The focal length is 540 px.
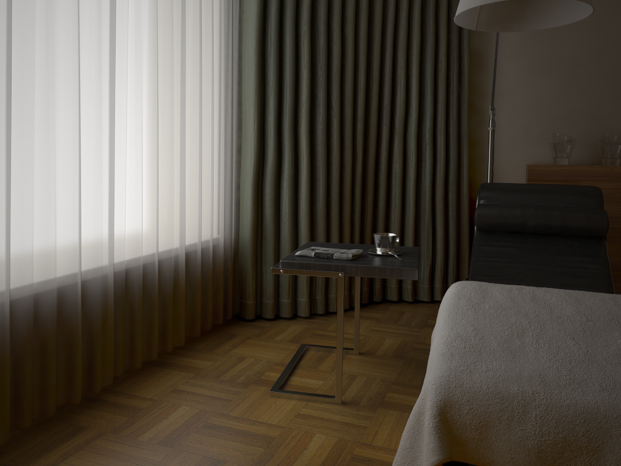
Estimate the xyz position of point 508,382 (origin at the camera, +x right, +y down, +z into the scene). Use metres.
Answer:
(0.48, 0.36, 1.35)

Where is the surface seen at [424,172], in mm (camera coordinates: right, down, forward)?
(724, -379, 3397)

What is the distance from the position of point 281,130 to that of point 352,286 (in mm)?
1042

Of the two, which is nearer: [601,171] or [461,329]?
[461,329]

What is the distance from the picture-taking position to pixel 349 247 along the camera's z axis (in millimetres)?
2393

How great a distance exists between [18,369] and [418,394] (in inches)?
55.8

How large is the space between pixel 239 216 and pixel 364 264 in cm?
117

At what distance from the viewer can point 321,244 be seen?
8.15 ft

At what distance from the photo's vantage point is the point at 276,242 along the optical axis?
10.1 ft

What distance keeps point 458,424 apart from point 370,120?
219 centimetres

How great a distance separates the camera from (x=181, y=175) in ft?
7.98

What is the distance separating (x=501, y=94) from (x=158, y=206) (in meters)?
2.46

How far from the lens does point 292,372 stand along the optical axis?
2.36 m

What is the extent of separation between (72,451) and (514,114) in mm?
3142

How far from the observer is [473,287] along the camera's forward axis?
1.72 m

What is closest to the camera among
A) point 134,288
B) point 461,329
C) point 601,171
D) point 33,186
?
point 461,329

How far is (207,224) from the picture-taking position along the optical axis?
8.82ft

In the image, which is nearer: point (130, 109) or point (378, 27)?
point (130, 109)

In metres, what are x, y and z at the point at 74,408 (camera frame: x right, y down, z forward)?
(-0.84, 0.62, 1.99)

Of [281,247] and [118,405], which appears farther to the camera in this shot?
[281,247]

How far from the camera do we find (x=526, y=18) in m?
2.00

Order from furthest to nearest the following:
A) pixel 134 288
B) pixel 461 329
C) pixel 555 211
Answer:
pixel 555 211 > pixel 134 288 > pixel 461 329

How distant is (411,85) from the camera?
3295 mm
